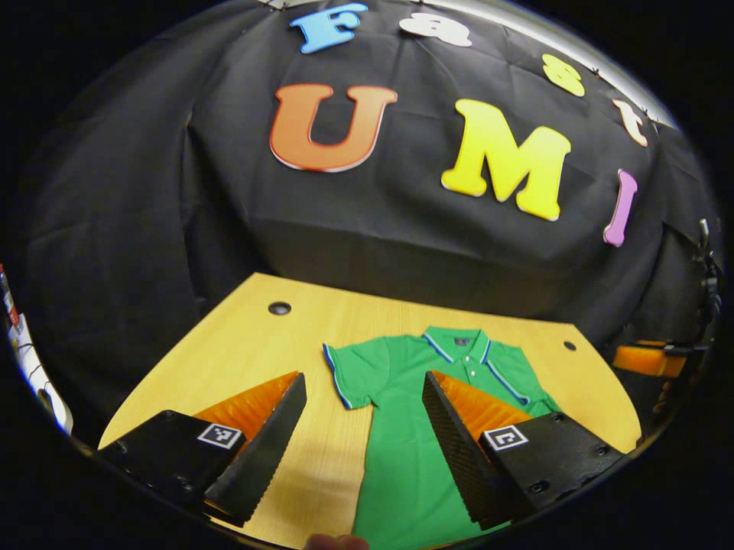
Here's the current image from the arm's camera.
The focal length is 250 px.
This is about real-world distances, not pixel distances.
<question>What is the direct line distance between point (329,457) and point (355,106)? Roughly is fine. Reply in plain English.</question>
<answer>A straight line from point (329,457) to point (355,106) would be 30 inches long.</answer>
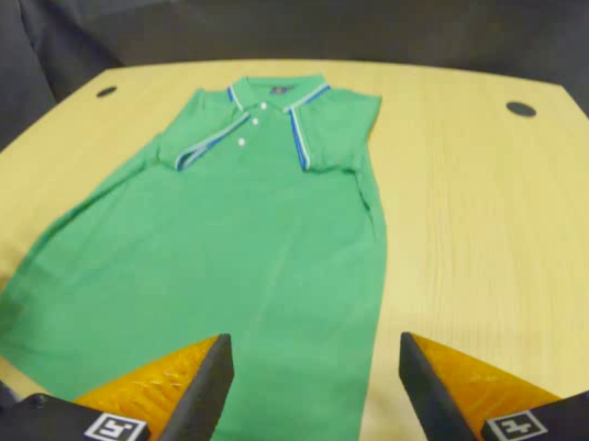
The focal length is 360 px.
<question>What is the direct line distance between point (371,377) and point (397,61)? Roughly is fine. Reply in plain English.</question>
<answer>A straight line from point (371,377) to point (397,61) would be 25 inches long.</answer>
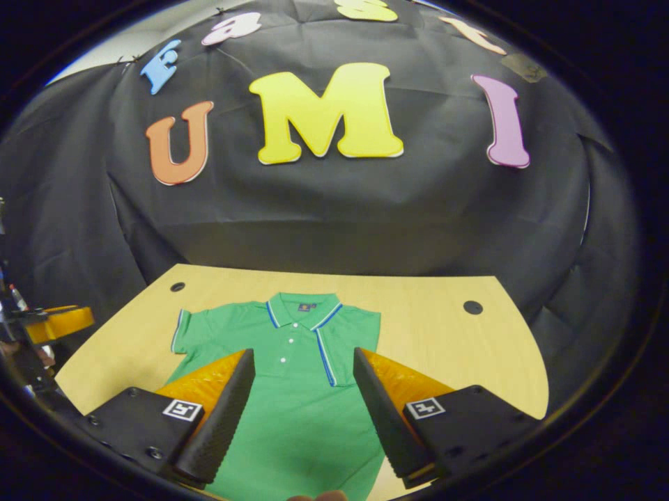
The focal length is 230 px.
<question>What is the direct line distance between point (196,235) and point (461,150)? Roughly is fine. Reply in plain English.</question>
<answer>A straight line from point (196,235) to point (461,150) would be 32 inches long.</answer>
